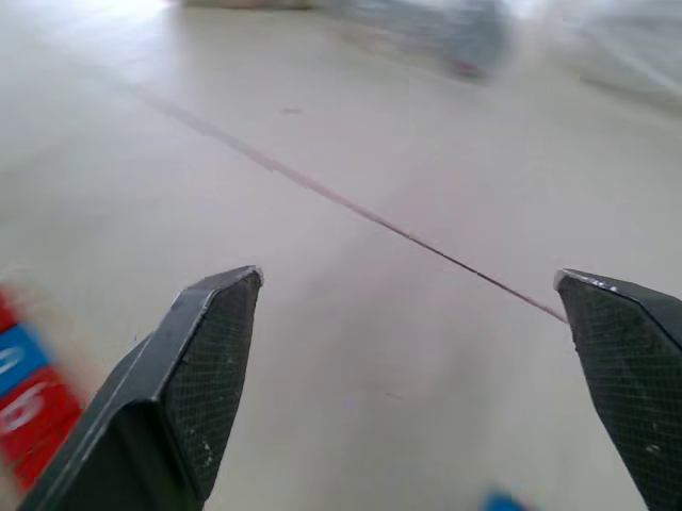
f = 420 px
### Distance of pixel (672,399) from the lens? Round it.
0.06 m

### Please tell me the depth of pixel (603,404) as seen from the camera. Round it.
0.08 m

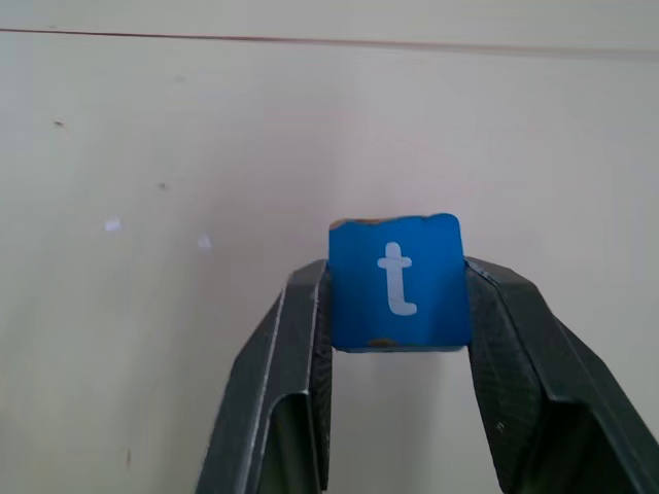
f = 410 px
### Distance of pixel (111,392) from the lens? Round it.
0.11 m

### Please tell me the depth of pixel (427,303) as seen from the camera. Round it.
0.09 m

